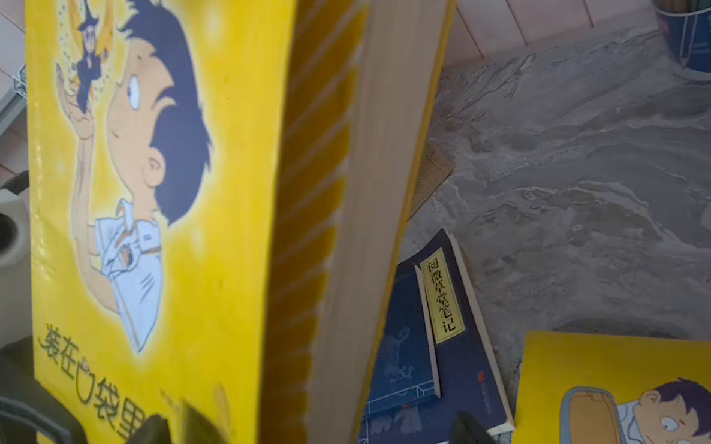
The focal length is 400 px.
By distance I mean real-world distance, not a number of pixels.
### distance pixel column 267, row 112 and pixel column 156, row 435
0.068 meters

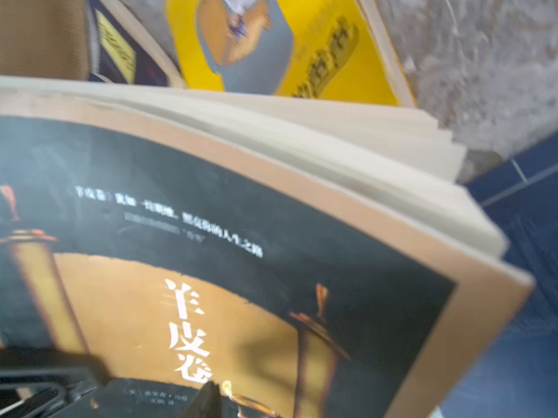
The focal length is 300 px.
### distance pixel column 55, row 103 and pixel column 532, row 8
0.163 meters

